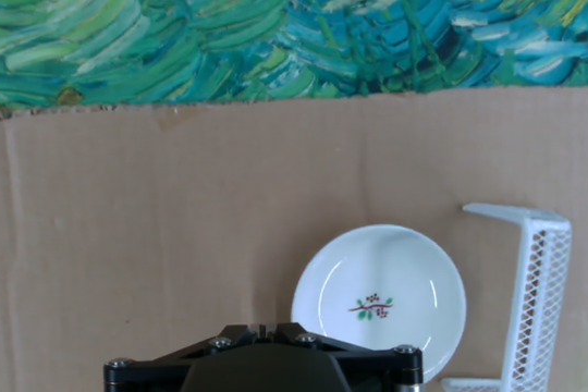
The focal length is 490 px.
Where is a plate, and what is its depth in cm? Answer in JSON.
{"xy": [380, 299], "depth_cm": 29.5}
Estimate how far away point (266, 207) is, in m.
0.29
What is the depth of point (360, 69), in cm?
29.1
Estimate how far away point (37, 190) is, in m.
0.27
